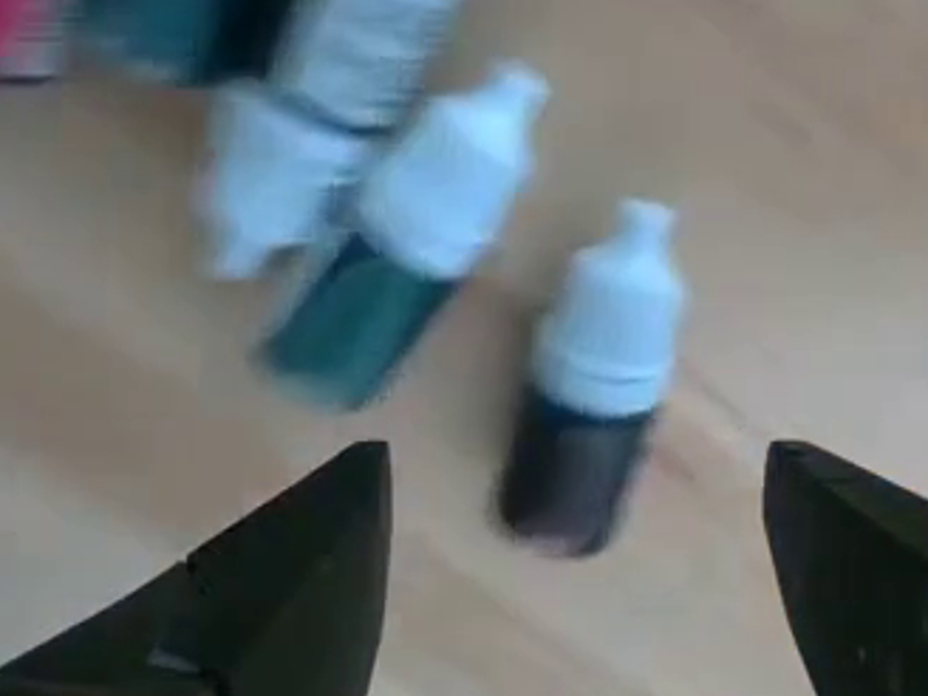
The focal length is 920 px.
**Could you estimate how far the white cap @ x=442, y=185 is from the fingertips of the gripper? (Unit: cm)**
roughly 4.0 cm

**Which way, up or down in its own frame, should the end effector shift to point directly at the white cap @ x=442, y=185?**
up

